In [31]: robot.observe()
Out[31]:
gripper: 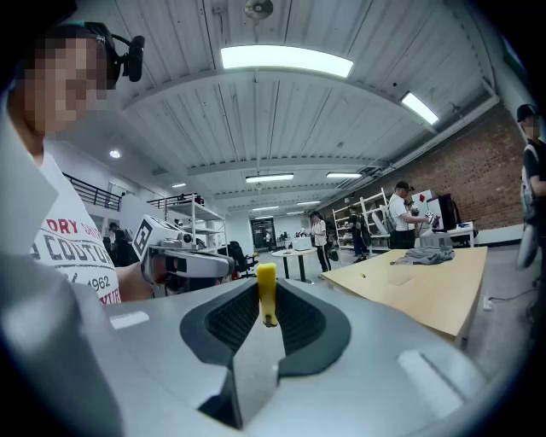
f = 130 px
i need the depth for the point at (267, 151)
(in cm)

approximately 267 cm

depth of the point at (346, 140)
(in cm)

approximately 242 cm

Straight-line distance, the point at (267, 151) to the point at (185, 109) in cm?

approximately 177 cm

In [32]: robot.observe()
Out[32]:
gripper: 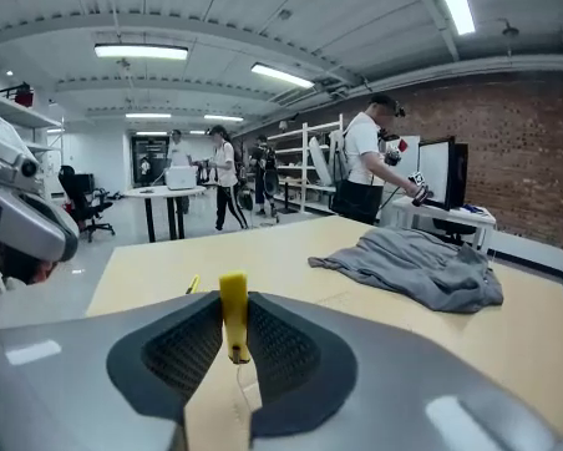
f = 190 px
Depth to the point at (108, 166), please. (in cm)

approximately 406 cm

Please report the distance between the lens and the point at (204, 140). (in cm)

approximately 475 cm

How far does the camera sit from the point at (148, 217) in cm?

approximately 205 cm

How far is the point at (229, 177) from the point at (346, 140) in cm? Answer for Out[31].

approximately 322 cm

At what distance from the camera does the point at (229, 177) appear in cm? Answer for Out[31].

approximately 361 cm

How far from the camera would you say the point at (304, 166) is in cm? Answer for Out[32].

approximately 418 cm

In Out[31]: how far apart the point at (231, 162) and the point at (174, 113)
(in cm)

approximately 164 cm

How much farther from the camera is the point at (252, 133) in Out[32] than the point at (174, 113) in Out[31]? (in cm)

377 cm

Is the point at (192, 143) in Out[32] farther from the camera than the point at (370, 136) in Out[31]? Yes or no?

yes

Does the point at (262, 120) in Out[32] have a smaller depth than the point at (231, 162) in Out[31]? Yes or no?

no

